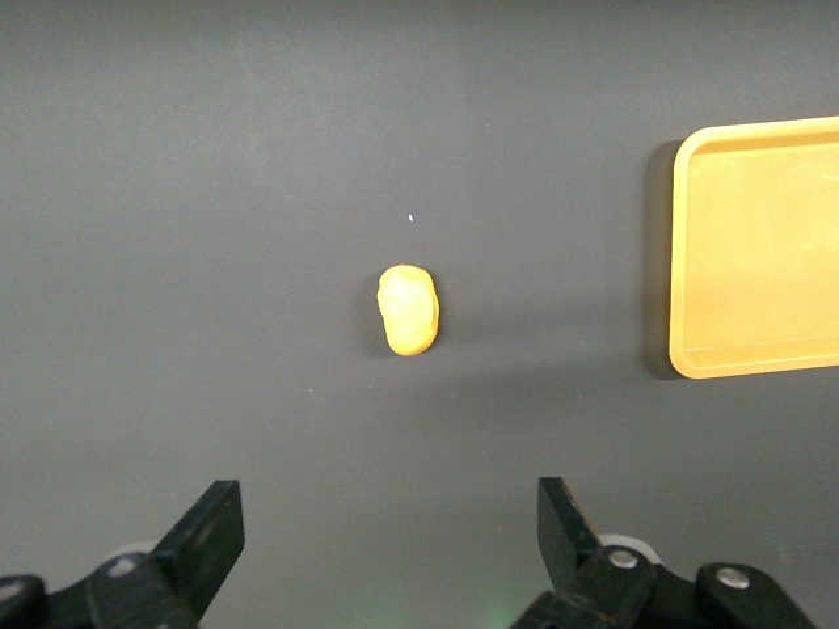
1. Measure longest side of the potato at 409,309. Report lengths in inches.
3.6
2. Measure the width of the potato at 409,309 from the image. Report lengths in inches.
2.4
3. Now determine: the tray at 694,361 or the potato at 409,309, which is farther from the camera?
tray
